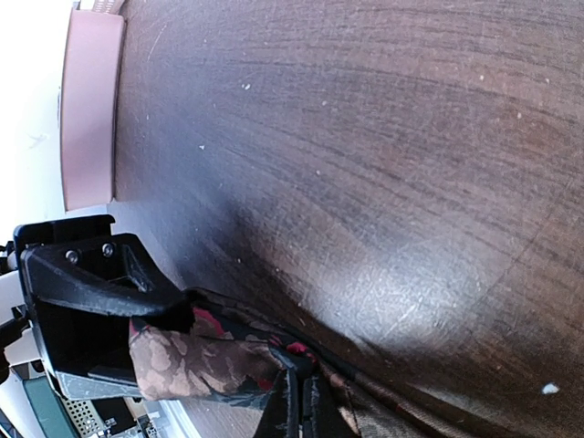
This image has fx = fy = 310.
<question>Depth order question: does the spot at pixel (94, 171) come after the spot at pixel (400, 239) going away from the camera?</question>
<answer>Yes.</answer>
<question>How far does the spot at pixel (445, 216) lie from the point of view of this shot? Give it in inches. Answer in a sentence.</question>
<answer>Looking through the camera, the spot at pixel (445, 216) is about 2.4 inches away.</answer>
<question>Figure out whether the spot at pixel (503, 209) or the spot at pixel (264, 248) is nearer the camera. Answer in a sentence.</question>
<answer>The nearer to the camera, of the spot at pixel (264, 248) and the spot at pixel (503, 209), is the spot at pixel (503, 209).</answer>
<question>what is distance of the spot at pixel (409, 183) to the camera
Give it in inches. Answer in a sentence.</question>
<answer>In this image, the depth of the spot at pixel (409, 183) is roughly 2.6 inches.</answer>
<question>Let me check the distance from the spot at pixel (409, 183) to the spot at pixel (264, 248). Give it in inches. Answer in a sentence.</question>
<answer>The spot at pixel (409, 183) and the spot at pixel (264, 248) sit about 2.5 inches from each other.</answer>
<question>What's the distance between the spot at pixel (94, 171) and the spot at pixel (503, 209)? Give it in inches. Answer in a sentence.</question>
<answer>The Euclidean distance from the spot at pixel (94, 171) to the spot at pixel (503, 209) measures 18.7 inches.</answer>
